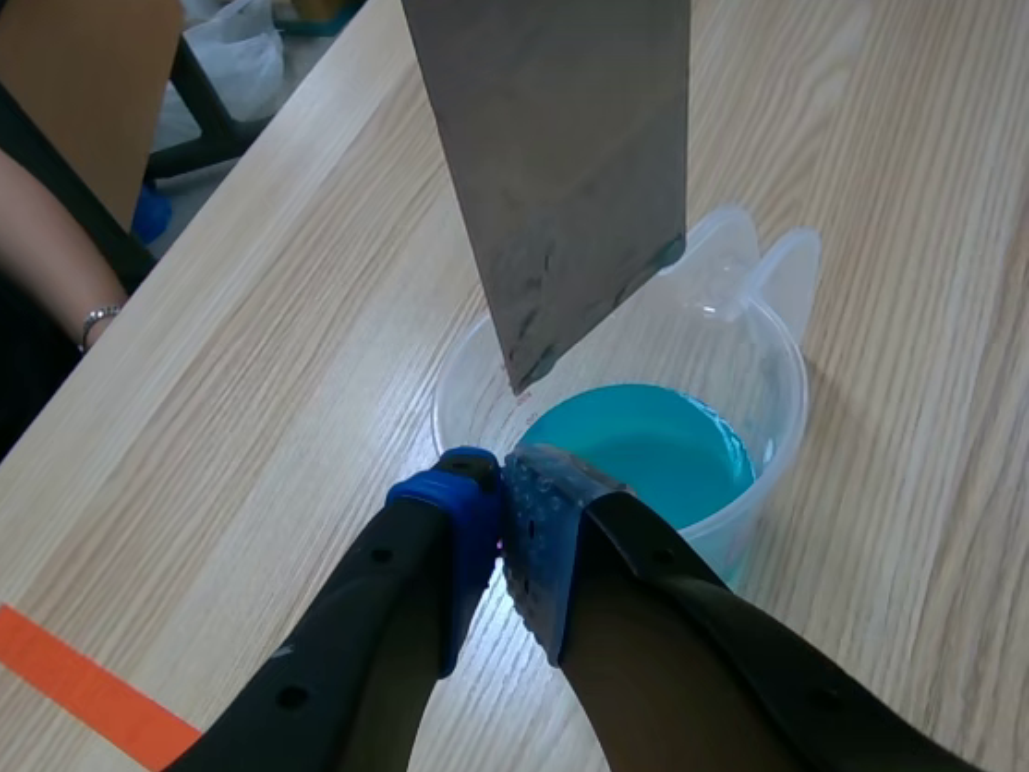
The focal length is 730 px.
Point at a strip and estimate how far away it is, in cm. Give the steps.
Pixel: (148, 732)
Endpoints: (70, 712), (100, 668)
Size in pixels = √((100 − 70)² + (712 − 668)²) = 53 px
Actual size ≈ 2.0 cm
Depth = focal length × actual size / size in pixels = 730 × 2.0 / 53 = 27.5 cm
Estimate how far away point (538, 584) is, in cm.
11.5
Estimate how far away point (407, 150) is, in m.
0.41
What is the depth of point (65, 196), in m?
1.04
